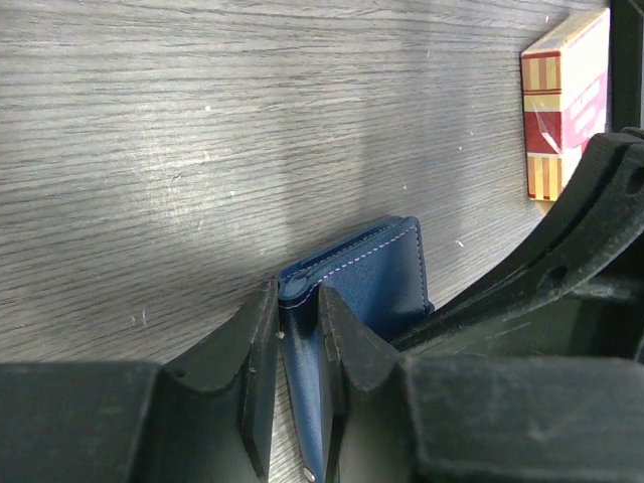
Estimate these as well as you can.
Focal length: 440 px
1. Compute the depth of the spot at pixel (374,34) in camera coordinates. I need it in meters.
About 0.161 m.
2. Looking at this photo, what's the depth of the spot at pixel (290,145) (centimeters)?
Approximately 14.6 cm.
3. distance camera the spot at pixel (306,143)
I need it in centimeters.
It's roughly 15.0 cm from the lens.
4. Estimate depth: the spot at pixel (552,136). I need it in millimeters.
About 247 mm.
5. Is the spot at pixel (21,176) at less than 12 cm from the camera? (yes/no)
Yes.
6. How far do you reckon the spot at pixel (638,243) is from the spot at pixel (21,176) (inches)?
approx 6.3 in
